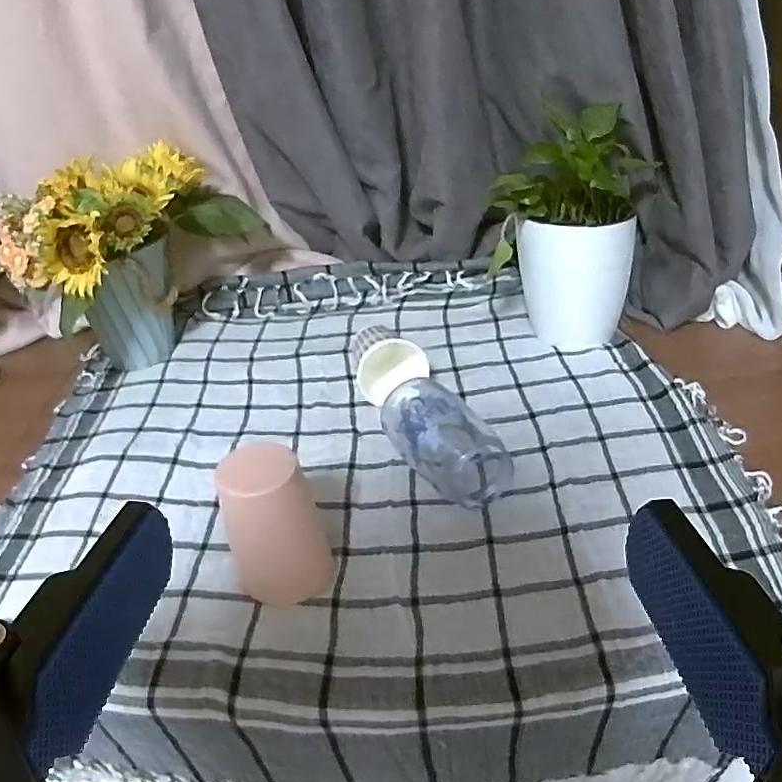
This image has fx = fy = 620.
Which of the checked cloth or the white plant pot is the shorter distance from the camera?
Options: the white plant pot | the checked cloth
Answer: the checked cloth
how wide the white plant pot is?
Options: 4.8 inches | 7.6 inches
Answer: 4.8 inches
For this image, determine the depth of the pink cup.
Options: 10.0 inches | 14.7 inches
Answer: 14.7 inches
